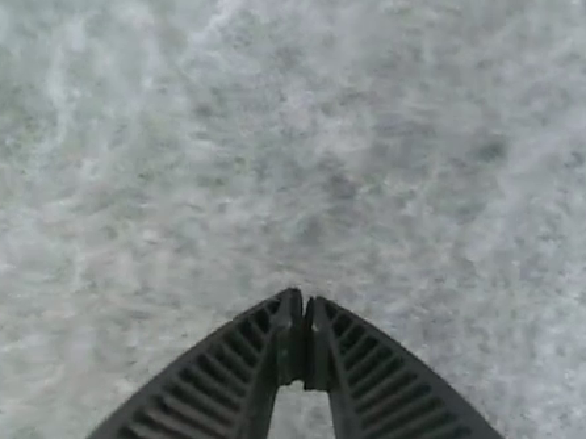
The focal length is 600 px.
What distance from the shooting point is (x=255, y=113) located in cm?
14.1

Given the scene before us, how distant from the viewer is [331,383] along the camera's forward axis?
11.0cm

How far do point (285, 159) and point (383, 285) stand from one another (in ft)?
0.128

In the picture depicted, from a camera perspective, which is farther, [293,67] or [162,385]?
[293,67]

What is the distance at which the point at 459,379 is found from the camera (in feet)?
0.487

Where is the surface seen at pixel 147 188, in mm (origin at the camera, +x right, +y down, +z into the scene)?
(-34, -7, 141)

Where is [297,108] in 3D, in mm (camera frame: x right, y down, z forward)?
(1, -26, 142)

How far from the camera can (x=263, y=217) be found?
143mm

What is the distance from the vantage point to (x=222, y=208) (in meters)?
0.142

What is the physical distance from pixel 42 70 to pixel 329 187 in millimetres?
70

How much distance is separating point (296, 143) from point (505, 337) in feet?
0.234

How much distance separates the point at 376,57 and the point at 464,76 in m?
0.022

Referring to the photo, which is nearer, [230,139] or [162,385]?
[162,385]

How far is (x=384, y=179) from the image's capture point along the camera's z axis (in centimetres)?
14.4

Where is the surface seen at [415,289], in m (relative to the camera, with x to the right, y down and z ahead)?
(0.030, 0.017, 0.146)

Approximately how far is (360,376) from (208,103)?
0.237 ft

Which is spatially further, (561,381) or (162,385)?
(561,381)

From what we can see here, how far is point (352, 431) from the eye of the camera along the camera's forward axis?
0.091 m

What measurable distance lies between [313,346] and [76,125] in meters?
0.074

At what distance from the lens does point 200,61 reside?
0.140 metres

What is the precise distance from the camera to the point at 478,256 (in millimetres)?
146
